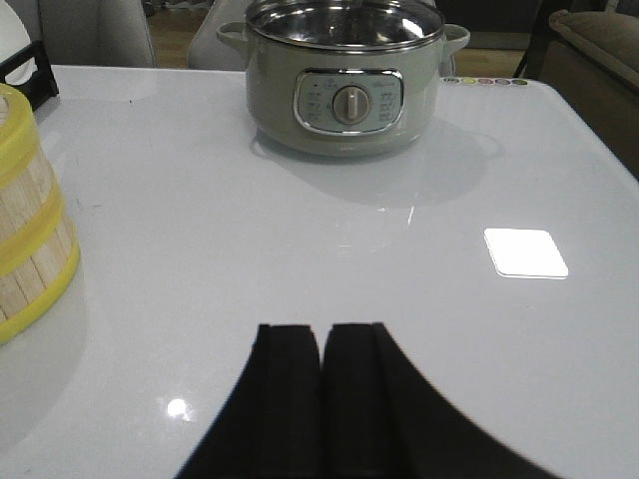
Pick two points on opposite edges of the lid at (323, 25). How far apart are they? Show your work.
True span ≈ 22.5 cm
Endpoints: (249, 25), (442, 25)
Span in pixels = 442 - 249 = 193 px
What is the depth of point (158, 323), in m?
0.396
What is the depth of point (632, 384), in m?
0.362
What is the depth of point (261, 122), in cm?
60.4
